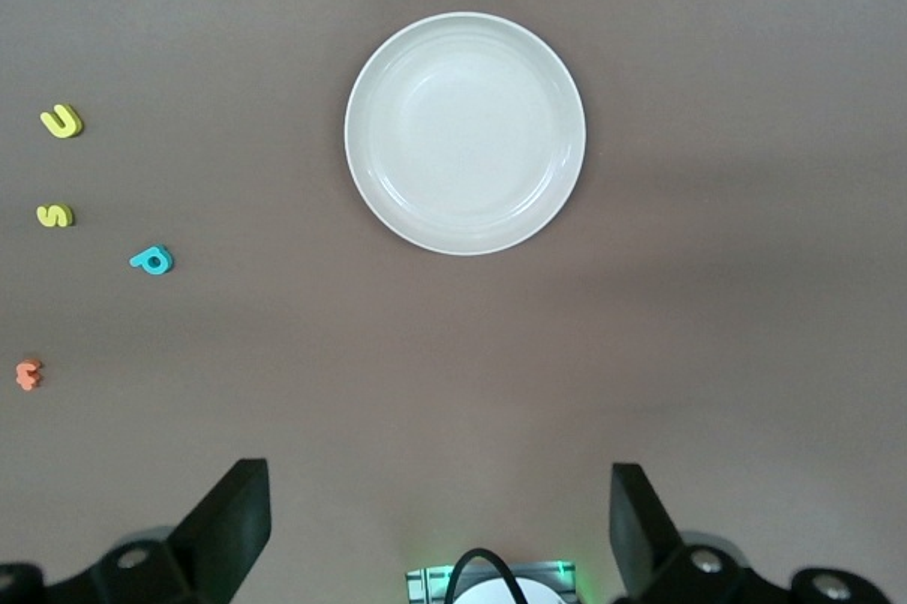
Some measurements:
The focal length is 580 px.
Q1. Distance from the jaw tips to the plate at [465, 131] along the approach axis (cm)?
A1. Around 35.0 centimetres

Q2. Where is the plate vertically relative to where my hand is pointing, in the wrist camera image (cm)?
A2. 13.4 centimetres up

